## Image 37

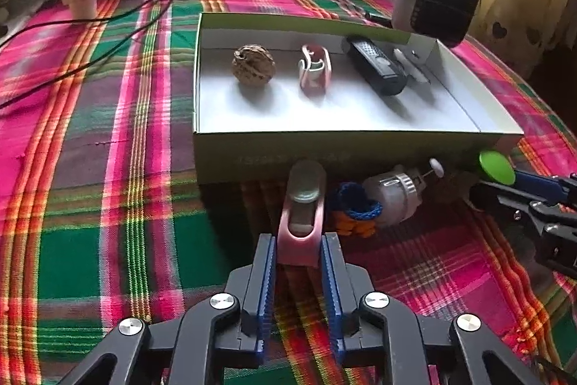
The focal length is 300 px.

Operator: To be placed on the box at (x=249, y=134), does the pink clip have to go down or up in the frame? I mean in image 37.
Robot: up
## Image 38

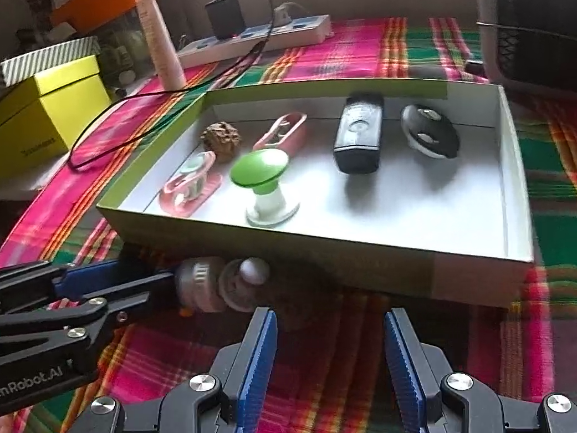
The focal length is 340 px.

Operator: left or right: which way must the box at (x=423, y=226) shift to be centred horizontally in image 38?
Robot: left
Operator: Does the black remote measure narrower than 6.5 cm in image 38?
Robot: yes
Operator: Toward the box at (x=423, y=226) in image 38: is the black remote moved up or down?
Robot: down
